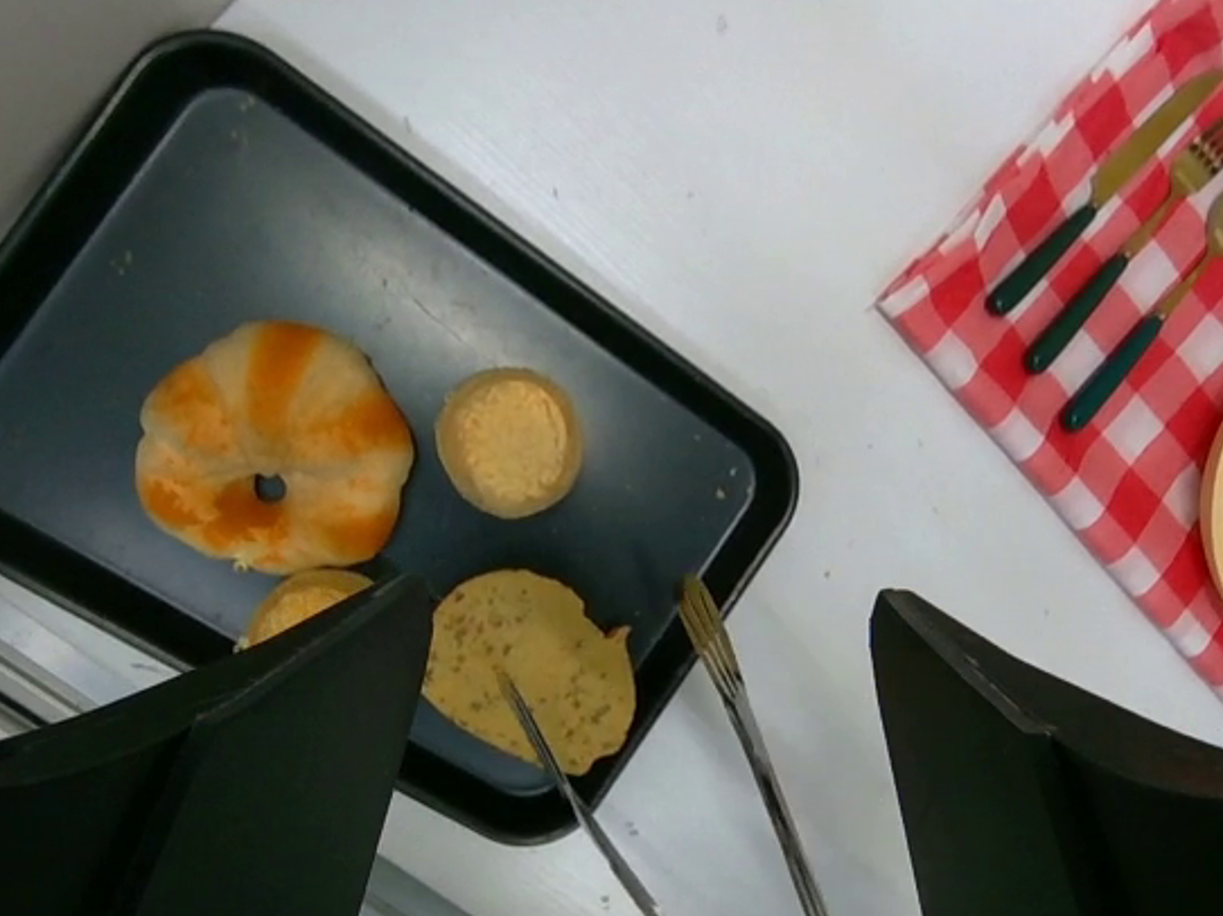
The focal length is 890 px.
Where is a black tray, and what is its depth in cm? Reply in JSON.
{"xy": [222, 197], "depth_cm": 38.1}
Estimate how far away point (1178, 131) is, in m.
0.482
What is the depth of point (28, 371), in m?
0.371
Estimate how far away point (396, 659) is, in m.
0.133
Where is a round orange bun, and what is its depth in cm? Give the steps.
Location: (283, 400)
Edge pixels: (138, 447), (411, 447)
Apparent span = 411 − 138 = 273 px
True span ≈ 10.7 cm
Distance = focal length × true span ÷ apparent span = 890 × 10.7 ÷ 273 = 34.9 cm
